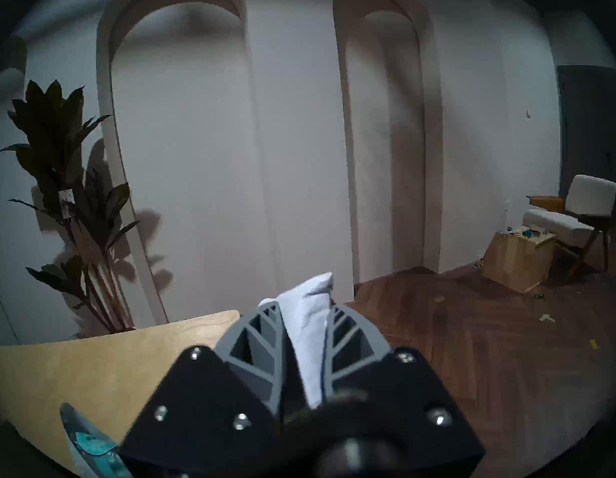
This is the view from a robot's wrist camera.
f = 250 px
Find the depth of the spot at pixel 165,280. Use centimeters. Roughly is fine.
149 centimeters.
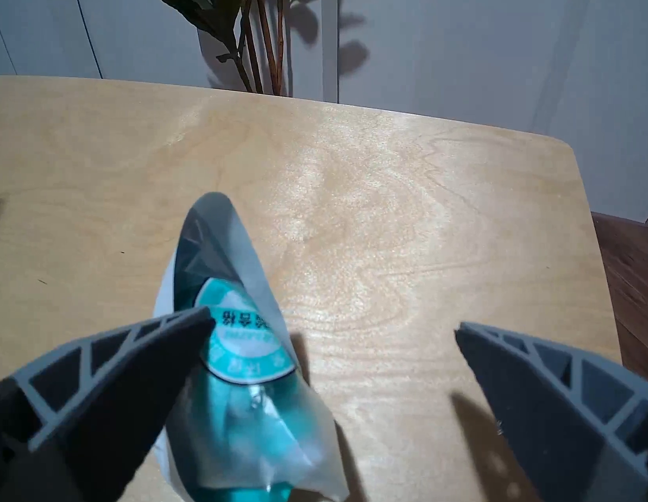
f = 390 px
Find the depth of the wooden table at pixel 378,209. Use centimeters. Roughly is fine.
26 centimeters.
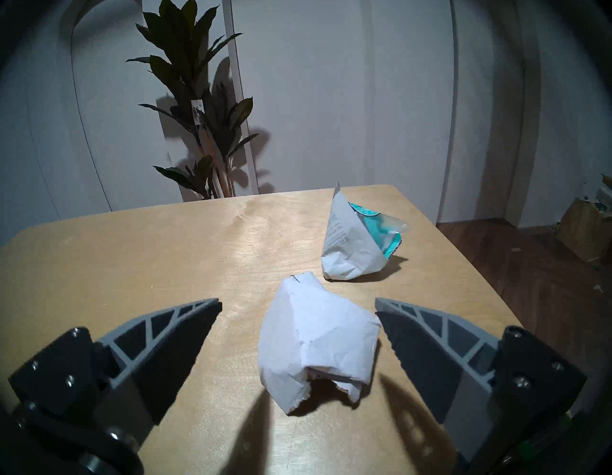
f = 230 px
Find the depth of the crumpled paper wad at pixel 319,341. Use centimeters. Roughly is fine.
14 centimeters.
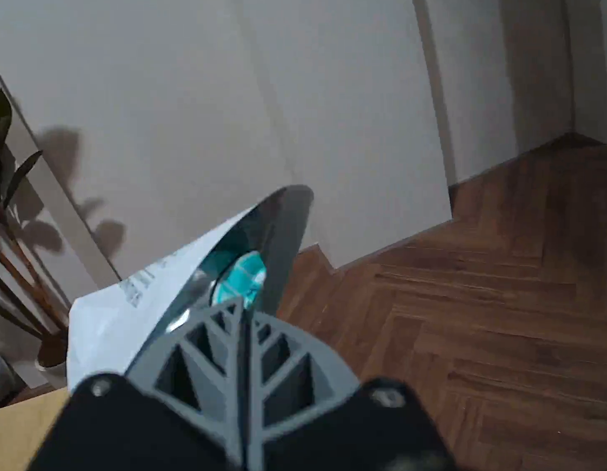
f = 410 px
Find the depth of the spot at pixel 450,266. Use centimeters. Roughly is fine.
138 centimeters.
